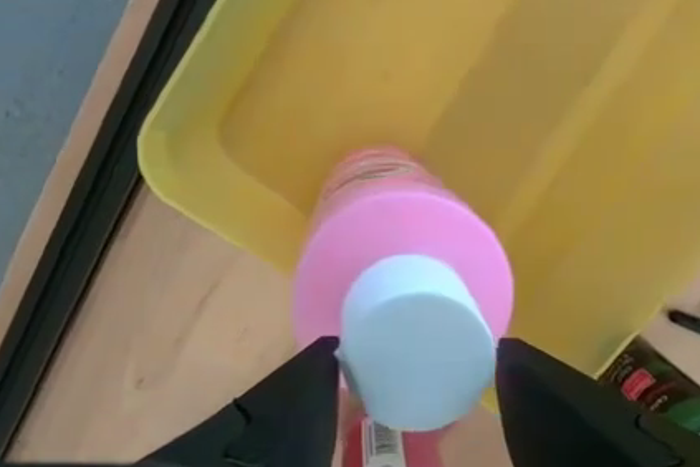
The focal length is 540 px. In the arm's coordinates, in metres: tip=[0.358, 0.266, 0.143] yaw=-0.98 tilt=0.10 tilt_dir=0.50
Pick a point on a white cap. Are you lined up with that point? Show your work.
White cap: pixel (411, 337)
Going straight down, the gripper lands at: (416, 360)
Error right in the picture ≈ -0.002 m
Error up in the picture ≈ 0.011 m
Picture right, in the arm's axes = (cos(yaw), sin(yaw)) = (cos(-0.98), sin(-0.98)) = (0.557, -0.830)
Picture up, in the arm's axes = (-sin(yaw), cos(yaw)) = (0.830, 0.557)
Move = error right * picture right + error up * picture up = -0.002 * (0.557, -0.830) + 0.011 * (0.830, 0.557) = (0.008, 0.008) m
Target = tip + move = (0.358, 0.266) + (0.008, 0.008) = (0.366, 0.274) m
Length of the move = sqrt(0.008^2 + 0.008^2) = 0.011 m
Lined up (within 0.02 m)? 0.011 < 0.02, so yes
